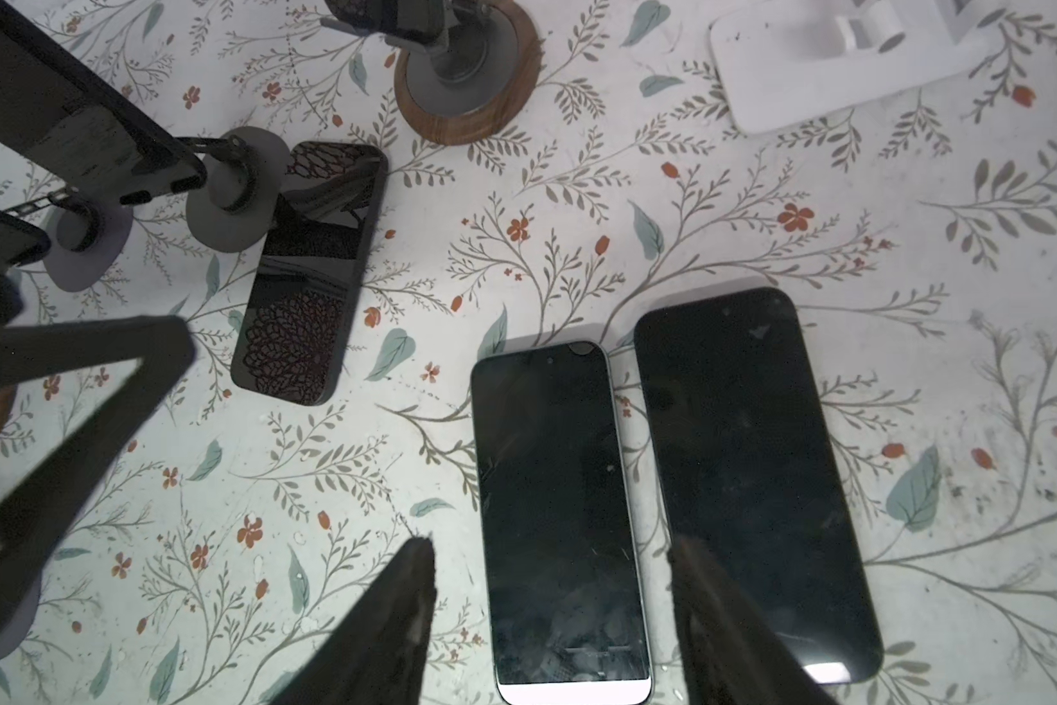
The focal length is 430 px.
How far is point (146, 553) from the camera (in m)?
0.254
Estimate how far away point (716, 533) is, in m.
0.182
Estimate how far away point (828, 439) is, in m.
0.177
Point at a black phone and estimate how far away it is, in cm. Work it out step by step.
Pixel: (328, 206)
Opposite edges: (277, 397), (344, 143)
Size in pixels = sqrt((344 - 277)^2 + (397 - 143)^2) = 263 px
Physical size ≈ 14.9 cm
Depth = focal length * physical size / size in pixels = 430 * 14.9 / 263 = 24.4 cm
